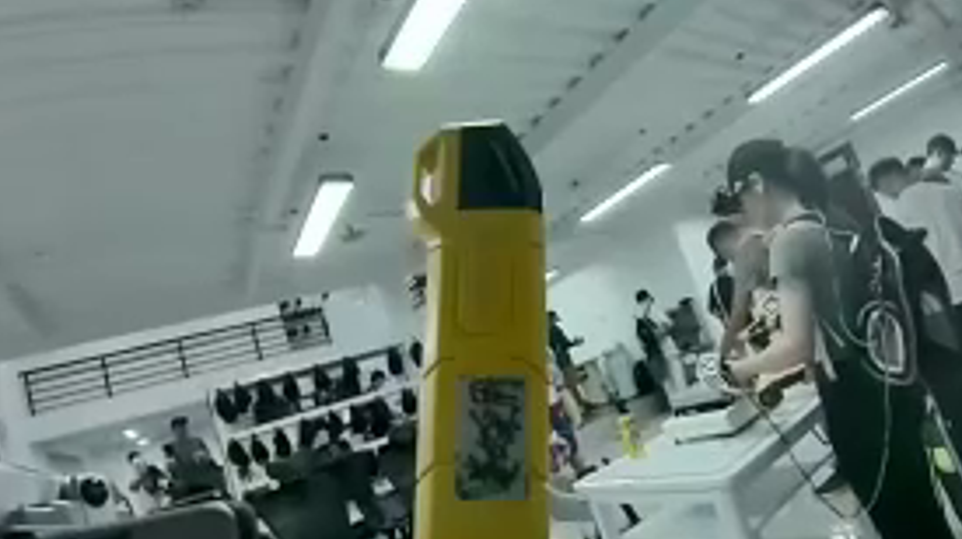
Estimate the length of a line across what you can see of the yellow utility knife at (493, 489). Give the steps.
Physical size ≈ 2.6 cm
Edges: (416, 490), (545, 489)
Size in pixels = √((545 − 416)² + (490 − 489)²) = 129 px
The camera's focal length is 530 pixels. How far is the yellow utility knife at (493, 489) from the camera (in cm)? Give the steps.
Distance = focal length × physical size / size in pixels = 530 × 2.6 / 129 = 10.7 cm
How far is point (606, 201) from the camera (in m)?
4.416
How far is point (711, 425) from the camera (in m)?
1.533
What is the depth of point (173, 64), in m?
2.045
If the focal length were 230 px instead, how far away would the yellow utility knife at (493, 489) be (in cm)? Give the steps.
Distance = focal length × physical size / size in pixels = 230 × 2.6 / 129 = 4.6 cm
